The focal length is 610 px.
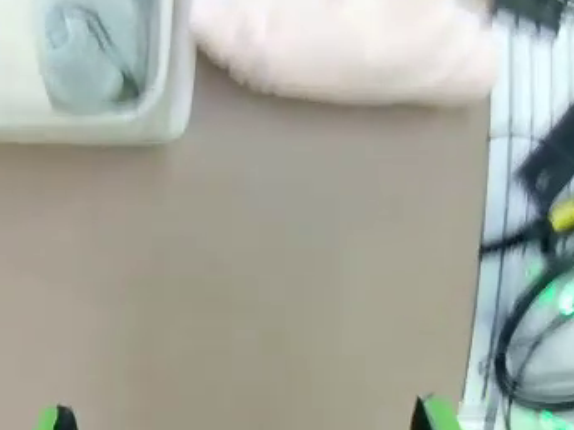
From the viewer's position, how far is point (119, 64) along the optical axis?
0.356 metres

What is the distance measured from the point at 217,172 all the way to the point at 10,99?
0.620 feet

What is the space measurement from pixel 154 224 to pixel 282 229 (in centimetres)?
10.8

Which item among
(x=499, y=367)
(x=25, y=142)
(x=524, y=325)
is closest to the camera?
(x=25, y=142)

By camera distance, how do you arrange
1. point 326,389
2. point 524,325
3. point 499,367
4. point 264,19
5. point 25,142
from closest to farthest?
point 264,19 < point 25,142 < point 326,389 < point 499,367 < point 524,325

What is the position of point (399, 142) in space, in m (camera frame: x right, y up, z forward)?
(0.099, 0.064, 0.521)

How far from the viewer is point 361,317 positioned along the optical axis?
52.4 centimetres

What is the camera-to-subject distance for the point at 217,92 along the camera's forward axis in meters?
0.498

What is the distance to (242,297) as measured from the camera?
0.510 m

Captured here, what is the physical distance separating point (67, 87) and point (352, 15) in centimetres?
20.8

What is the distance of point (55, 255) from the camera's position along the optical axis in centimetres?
48.7

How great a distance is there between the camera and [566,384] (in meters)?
0.582

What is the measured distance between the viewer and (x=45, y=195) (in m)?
0.484

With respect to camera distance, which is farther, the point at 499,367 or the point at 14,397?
the point at 499,367

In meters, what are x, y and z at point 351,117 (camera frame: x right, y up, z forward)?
(0.056, 0.084, 0.514)

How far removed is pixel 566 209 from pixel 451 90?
30.9 centimetres

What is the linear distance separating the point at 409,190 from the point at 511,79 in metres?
0.272

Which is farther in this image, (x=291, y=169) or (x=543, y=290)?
(x=543, y=290)

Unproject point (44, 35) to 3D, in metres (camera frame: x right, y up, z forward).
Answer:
(-0.122, 0.094, 0.283)

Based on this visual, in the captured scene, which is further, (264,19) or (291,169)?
(291,169)

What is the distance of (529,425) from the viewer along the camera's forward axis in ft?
2.256

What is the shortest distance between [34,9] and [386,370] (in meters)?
0.445

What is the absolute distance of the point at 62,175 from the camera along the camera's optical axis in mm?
485
